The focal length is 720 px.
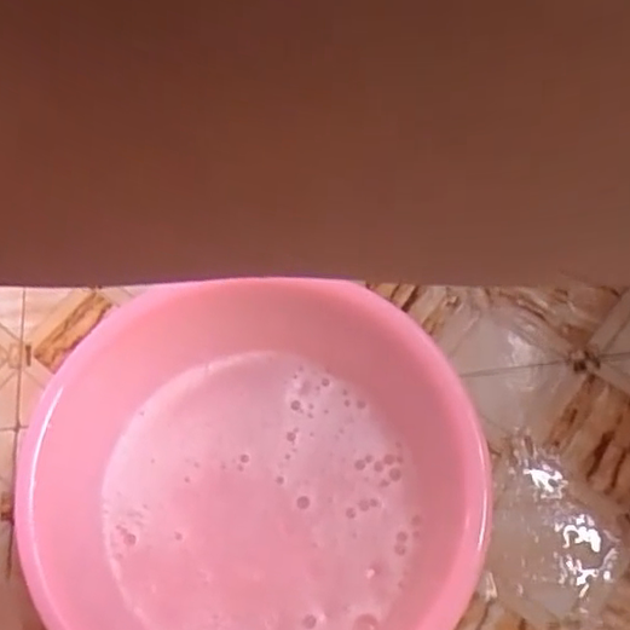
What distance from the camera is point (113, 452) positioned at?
2.037 feet

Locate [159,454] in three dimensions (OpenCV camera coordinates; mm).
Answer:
(-137, 122, 622)

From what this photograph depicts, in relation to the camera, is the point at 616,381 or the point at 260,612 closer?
the point at 260,612

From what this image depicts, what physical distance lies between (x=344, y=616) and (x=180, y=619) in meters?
0.128

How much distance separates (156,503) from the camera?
1.973 ft

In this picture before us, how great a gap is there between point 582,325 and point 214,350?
1.108 ft

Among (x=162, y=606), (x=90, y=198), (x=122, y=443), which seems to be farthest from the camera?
(x=122, y=443)

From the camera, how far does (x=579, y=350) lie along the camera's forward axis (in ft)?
2.203

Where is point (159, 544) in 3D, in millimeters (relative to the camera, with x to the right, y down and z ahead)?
(-129, 190, 586)

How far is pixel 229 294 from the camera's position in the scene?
607 millimetres

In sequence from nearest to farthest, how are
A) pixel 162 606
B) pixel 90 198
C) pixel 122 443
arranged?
pixel 90 198 < pixel 162 606 < pixel 122 443

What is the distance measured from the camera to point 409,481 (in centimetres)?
60.8

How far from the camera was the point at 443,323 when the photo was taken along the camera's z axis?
0.705 m

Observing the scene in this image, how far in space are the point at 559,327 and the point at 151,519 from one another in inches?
15.88

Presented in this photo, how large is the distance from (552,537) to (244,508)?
9.93 inches

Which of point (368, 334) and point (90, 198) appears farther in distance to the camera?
point (368, 334)

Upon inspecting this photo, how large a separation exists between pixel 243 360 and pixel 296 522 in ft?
0.502

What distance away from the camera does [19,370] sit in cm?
68.2

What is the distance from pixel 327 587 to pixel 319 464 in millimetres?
97

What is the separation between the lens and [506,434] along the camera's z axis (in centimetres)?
64.5

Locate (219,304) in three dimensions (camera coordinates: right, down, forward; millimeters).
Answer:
(-82, -9, 615)

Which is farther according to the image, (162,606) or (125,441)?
(125,441)

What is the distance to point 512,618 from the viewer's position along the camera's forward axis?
0.575m
